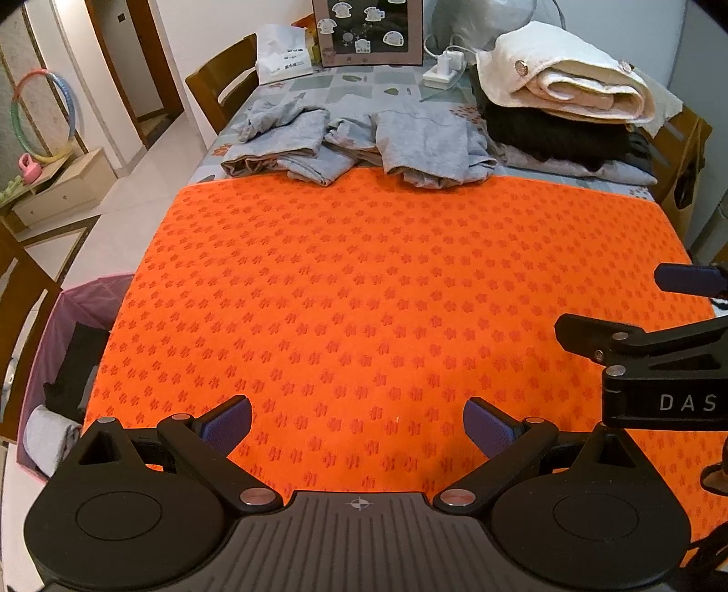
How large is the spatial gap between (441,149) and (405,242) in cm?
13.7

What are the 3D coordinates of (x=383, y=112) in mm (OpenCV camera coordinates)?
(32, -272, 395)

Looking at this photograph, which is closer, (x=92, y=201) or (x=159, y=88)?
(x=92, y=201)

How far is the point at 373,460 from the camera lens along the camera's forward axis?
0.816 ft

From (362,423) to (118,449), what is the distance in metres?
0.215

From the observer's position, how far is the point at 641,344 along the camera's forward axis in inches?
3.51

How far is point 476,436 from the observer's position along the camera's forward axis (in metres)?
0.122

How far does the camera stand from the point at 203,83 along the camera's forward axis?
54.4 cm

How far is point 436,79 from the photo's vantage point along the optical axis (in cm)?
58.3

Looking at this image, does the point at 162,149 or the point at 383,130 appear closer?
the point at 383,130

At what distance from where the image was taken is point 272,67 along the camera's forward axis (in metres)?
0.668

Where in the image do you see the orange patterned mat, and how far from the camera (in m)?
[364,296], 0.329 m

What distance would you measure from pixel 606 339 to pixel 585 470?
77 millimetres

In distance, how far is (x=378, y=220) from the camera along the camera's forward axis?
38.5 centimetres

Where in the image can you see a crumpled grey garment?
[360,141]

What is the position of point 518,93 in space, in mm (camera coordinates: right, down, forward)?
(212, -298, 345)

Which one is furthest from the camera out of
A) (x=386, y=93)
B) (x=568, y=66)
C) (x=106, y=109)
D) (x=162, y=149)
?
(x=162, y=149)

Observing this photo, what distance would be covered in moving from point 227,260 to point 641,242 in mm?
550

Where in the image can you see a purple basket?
(55, 363)

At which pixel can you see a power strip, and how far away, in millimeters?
[444, 73], 576 millimeters

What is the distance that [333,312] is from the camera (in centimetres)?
32.3
